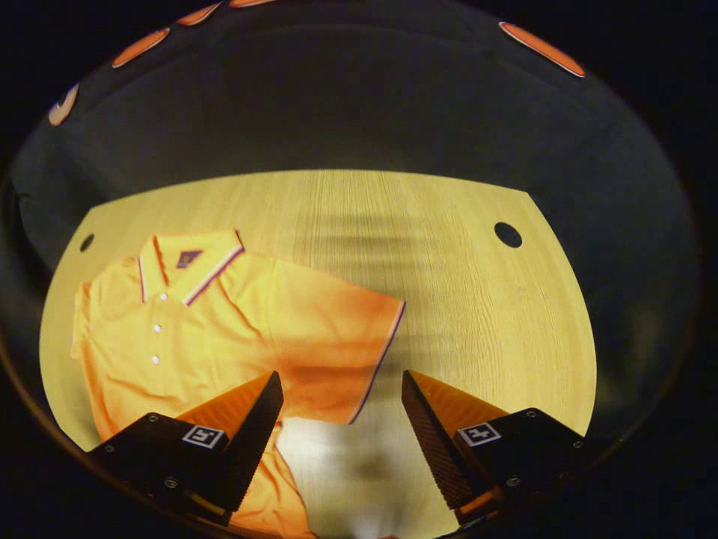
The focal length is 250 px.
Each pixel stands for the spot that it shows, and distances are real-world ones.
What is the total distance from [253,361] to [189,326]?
0.279 ft

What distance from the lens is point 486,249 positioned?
30.2 cm

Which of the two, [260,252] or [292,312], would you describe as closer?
[292,312]

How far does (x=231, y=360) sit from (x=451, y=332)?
0.223 metres

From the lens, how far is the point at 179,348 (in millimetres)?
183

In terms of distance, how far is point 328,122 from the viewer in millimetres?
285

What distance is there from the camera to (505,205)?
0.366m

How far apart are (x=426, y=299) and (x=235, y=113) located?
0.384m

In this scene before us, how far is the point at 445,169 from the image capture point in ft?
1.237

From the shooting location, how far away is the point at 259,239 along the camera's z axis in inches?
11.43

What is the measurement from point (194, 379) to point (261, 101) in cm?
39.0

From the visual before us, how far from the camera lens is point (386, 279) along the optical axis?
0.871 ft

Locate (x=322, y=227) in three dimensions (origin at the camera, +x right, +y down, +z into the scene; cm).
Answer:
(-4.7, -6.2, 30.7)

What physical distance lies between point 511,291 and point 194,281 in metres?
0.389

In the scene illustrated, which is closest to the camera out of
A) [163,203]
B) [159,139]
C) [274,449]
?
[274,449]

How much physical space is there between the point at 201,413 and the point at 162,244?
308mm

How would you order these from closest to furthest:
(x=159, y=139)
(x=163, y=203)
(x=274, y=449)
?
(x=274, y=449)
(x=159, y=139)
(x=163, y=203)

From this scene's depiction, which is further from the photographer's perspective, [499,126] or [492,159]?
[492,159]

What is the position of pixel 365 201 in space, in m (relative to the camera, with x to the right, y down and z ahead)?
(0.011, -0.113, 0.342)

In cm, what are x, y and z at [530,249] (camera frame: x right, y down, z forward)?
(27.4, -3.7, 31.0)

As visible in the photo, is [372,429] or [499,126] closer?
[372,429]

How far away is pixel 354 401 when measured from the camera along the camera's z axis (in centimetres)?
19.0

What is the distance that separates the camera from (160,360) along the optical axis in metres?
0.170
